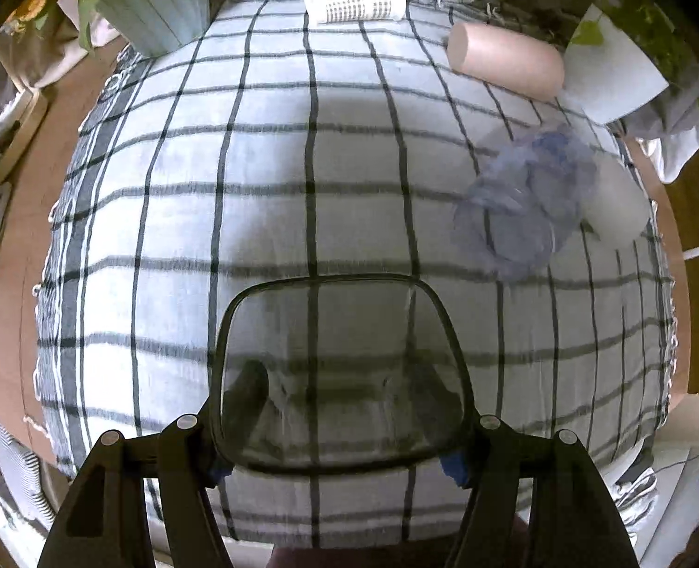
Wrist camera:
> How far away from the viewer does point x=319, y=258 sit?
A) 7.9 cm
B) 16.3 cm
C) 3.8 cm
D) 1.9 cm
B) 16.3 cm
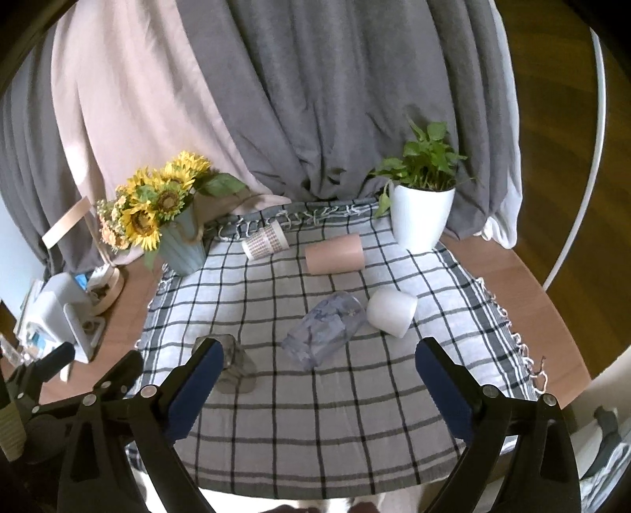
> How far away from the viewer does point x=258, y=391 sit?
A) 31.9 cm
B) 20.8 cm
A) 31.9 cm
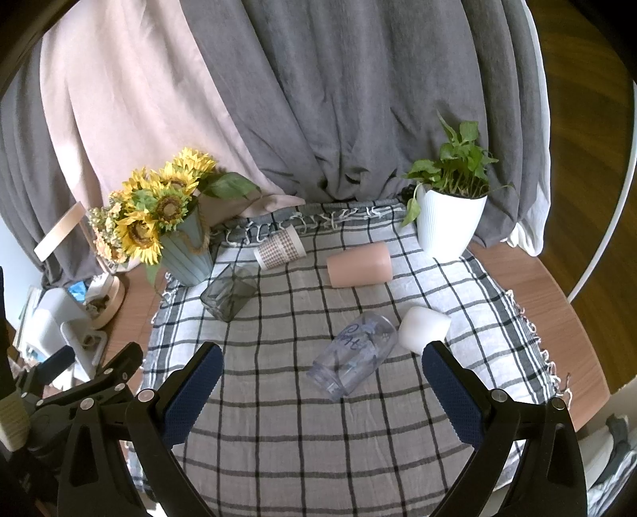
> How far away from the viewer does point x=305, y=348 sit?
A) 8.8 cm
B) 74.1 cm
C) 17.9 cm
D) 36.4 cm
D) 36.4 cm
